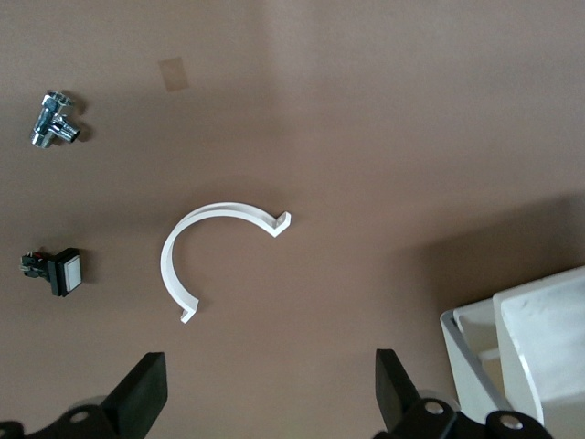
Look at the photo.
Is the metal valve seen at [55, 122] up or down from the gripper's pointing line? up
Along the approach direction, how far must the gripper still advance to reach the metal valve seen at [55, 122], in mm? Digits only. 204
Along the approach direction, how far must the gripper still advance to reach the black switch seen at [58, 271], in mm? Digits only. 243
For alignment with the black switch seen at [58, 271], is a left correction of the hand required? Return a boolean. true
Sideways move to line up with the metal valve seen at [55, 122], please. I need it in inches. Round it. 9 left
